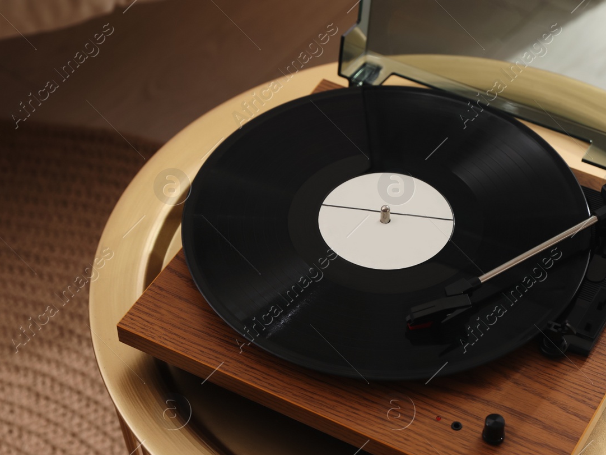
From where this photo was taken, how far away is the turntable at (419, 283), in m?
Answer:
0.969 metres
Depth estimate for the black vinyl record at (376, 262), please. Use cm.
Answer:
98.7 centimetres
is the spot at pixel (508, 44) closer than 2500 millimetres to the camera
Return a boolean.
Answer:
true
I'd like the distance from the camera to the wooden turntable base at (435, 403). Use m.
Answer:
0.915 metres
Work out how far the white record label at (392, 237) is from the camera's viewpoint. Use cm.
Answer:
100.2 centimetres
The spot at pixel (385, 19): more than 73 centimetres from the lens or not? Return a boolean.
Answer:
true
